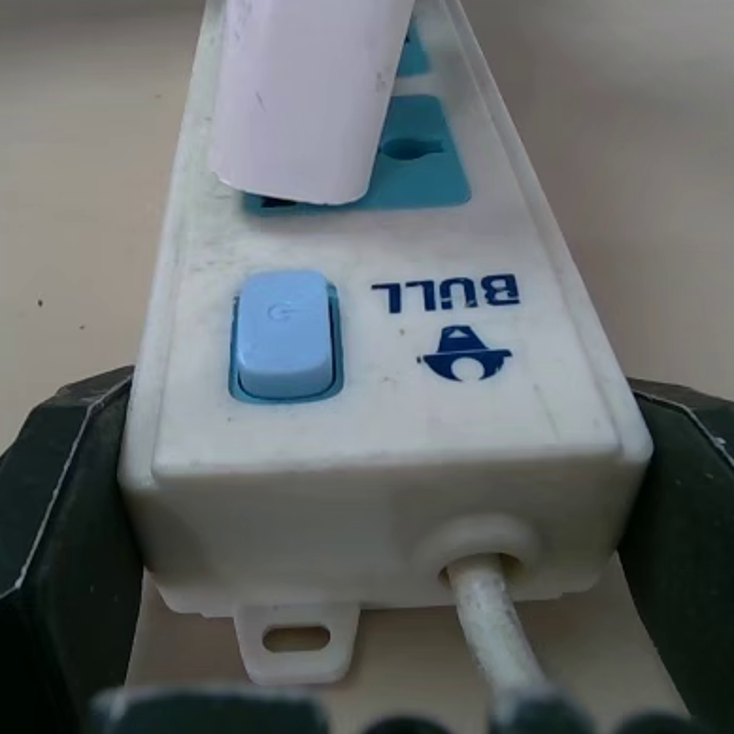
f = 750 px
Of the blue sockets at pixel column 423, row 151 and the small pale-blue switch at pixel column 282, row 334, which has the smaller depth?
The small pale-blue switch.
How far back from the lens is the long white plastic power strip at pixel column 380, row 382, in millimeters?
83mm.
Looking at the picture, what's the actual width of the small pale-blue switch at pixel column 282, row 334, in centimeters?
1.2cm.
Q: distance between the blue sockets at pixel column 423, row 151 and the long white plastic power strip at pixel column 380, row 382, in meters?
0.049m.
